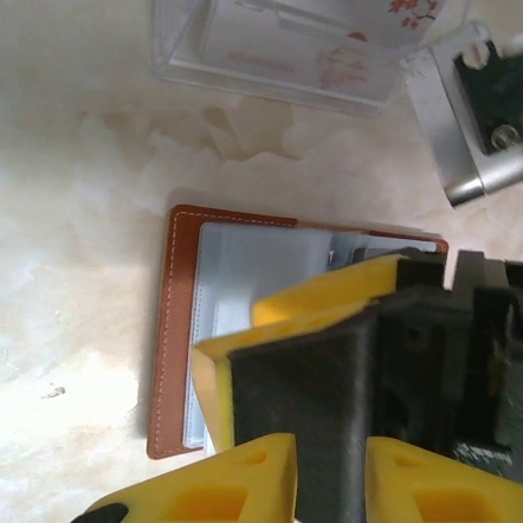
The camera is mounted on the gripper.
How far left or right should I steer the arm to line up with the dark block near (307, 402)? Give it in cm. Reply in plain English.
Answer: Roughly 0.6 cm left.
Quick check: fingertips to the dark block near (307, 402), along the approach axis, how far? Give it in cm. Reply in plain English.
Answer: Estimated 1.7 cm.
